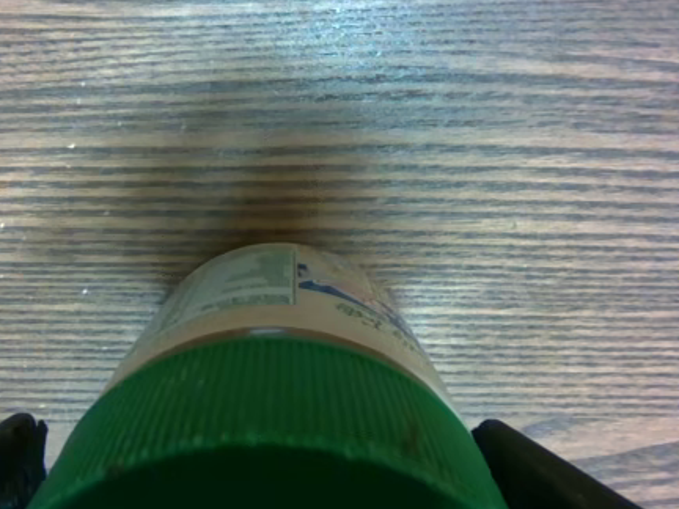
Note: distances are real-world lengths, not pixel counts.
what is distance between the spot at column 627, row 3 and the spot at column 143, row 54
Answer:
Close to 4.4 in.
how about the spot at column 527, row 338, is it farther than 2 in from the camera
True or false?
Answer:
True.
Compute the depth of the spot at column 582, row 439 in camera coordinates.
Answer:
Roughly 5.9 in from the viewpoint.
Estimate the true distance between the spot at column 186, row 192 and the spot at column 527, row 338.
Answer:
It's about 3.8 in.
From this vantage point, how far off is the spot at column 627, row 3?
Answer:
That's 4.9 in.
At what distance from the camera does the spot at column 32, row 368 appear?
Answer:
Depth: 5.1 in.
Estimate how far from the lens the spot at column 143, row 54 is.
Answer:
I'd estimate 4.5 in.
